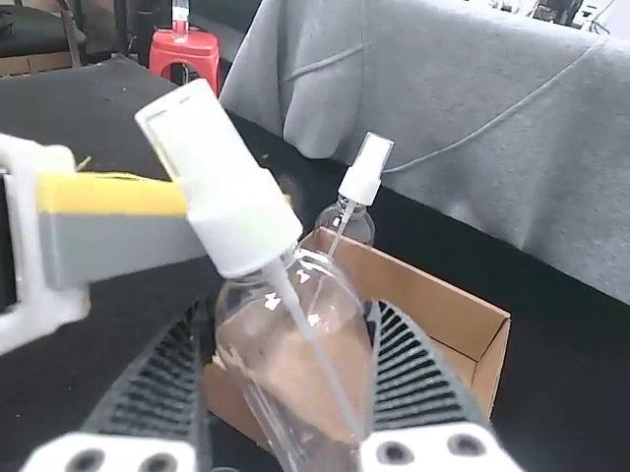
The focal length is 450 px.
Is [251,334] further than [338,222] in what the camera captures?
No

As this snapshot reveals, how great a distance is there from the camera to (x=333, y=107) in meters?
0.493

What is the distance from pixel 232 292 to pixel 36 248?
4.4cm

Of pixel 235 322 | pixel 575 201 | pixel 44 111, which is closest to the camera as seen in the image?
pixel 235 322

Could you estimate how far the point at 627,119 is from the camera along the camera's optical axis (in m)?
0.363

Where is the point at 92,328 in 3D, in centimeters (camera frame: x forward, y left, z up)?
(29.2, 14.2, -6.3)

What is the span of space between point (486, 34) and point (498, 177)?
126 millimetres

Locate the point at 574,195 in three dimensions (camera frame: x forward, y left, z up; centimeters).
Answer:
(39.4, -23.3, 3.2)

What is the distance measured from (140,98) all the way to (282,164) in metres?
0.206

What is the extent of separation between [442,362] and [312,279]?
0.122 ft

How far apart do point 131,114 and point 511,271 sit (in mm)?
435

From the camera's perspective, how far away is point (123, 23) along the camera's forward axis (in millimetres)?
1297

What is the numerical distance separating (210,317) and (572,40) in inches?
15.17

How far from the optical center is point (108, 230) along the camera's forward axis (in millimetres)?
99

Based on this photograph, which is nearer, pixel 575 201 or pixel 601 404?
pixel 601 404

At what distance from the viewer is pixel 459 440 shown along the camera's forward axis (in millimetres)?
78

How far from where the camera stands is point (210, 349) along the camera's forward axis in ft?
0.371

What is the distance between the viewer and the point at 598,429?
0.295 metres

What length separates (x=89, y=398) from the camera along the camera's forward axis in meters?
0.257

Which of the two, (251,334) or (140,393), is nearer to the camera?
(140,393)

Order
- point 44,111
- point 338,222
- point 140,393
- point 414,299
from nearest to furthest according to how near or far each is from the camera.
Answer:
point 140,393
point 338,222
point 414,299
point 44,111

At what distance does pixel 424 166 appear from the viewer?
46.1cm

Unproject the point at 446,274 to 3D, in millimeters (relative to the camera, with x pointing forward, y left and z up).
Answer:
(391, -119, -38)
